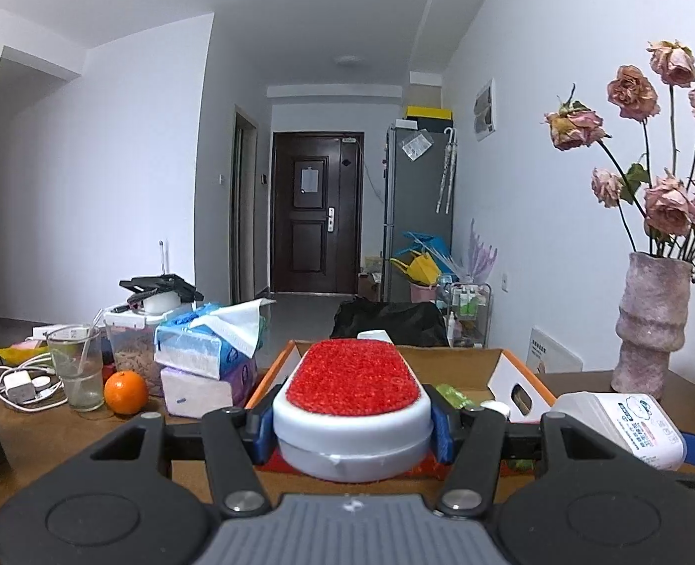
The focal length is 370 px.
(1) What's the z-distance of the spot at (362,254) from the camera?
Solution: Somewhere near 4.74 meters.
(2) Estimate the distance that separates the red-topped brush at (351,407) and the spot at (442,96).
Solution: Best guess: 3.80 meters.
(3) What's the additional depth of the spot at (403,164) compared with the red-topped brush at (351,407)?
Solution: I'd say 2.80 meters.
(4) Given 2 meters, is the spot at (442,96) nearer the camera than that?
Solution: no
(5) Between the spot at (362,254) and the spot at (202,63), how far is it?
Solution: Looks like 3.03 meters.
